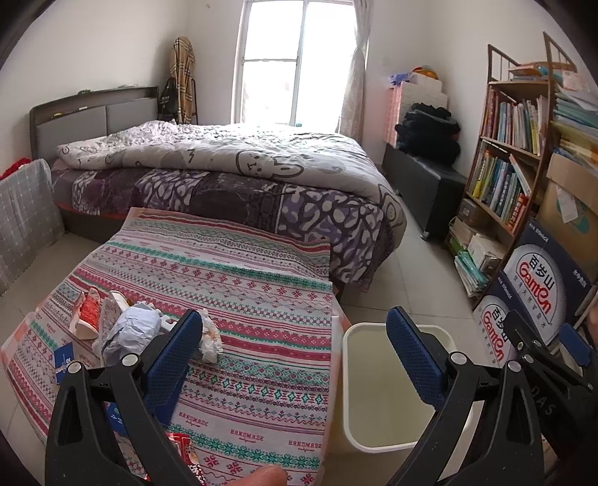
> I want to know how far the spot at pixel column 472, row 217 is from the camera. In cm, please. Roughly is fine. Don't use digits.
Eighty-seven centimetres
> Checking: how far is the spot at pixel column 184, row 425 from the spot at pixel column 472, row 217 (cm)? Roughly is fine. Don't use digits.
One hundred twenty-six centimetres
> Distance of the spot at pixel column 184, row 425 from the lens (cm)? Roughly is fine. Don't use digits.
Twenty centimetres
